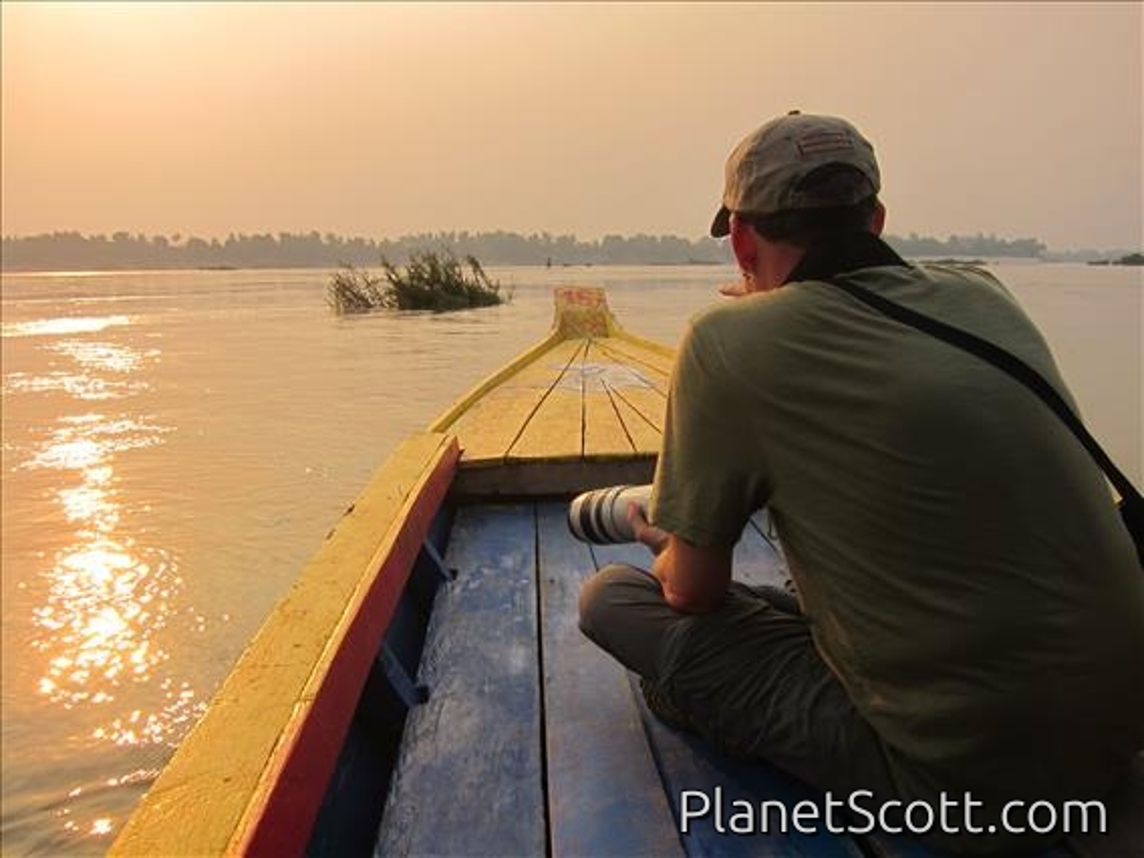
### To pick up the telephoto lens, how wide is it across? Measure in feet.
0.3ft.

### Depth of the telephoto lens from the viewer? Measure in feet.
6.6ft.

